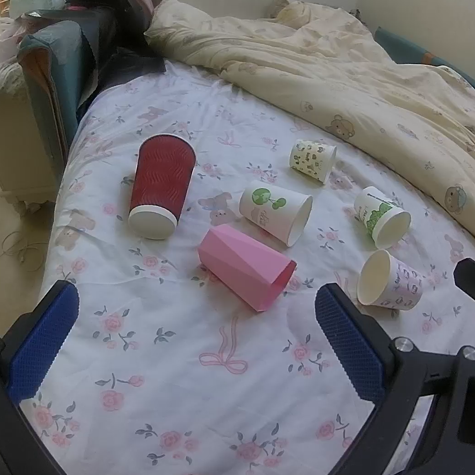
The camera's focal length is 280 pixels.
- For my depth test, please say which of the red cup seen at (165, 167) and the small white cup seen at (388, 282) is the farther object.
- The red cup
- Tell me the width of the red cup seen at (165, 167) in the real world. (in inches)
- About 2.7 inches
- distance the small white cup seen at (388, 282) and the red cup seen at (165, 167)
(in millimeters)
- About 305 millimeters
